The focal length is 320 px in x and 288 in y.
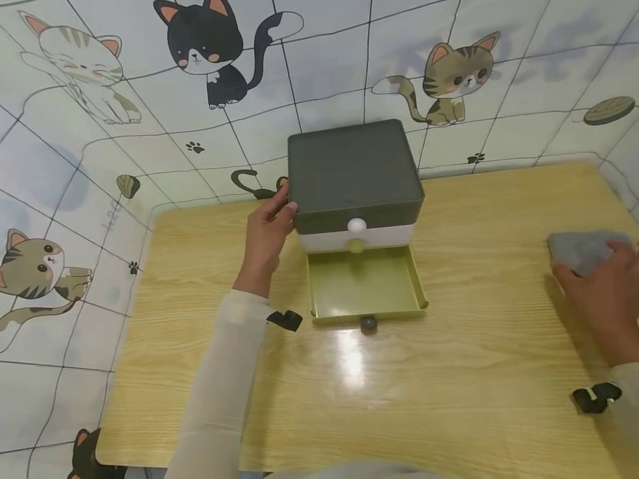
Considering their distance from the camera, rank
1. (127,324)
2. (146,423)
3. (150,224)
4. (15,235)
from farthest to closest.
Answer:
1. (150,224)
2. (127,324)
3. (146,423)
4. (15,235)

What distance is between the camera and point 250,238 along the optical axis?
449 mm

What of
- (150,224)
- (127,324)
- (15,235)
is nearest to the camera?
(15,235)

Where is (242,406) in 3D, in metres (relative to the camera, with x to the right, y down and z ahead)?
(-0.094, 0.229, 0.379)

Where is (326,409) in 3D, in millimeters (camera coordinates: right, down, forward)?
(11, 312, 524)

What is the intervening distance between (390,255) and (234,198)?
1.304 ft

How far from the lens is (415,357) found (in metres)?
0.556

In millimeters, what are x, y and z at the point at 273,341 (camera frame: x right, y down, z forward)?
(-88, 214, 592)

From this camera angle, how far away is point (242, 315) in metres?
0.414

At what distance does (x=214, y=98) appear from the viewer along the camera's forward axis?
49.5cm

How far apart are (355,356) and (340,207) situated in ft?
0.971

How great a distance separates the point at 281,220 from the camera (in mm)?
463

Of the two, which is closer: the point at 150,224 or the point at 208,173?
the point at 208,173

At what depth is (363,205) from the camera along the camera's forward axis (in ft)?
1.581

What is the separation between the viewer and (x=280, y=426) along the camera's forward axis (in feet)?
1.684

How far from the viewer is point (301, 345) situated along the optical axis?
58.2cm

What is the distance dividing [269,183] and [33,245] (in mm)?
455

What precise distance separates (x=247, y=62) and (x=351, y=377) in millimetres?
585

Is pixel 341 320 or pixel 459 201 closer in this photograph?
pixel 341 320

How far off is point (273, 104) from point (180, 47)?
0.166m

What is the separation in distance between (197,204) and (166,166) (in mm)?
156

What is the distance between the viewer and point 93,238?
538 millimetres
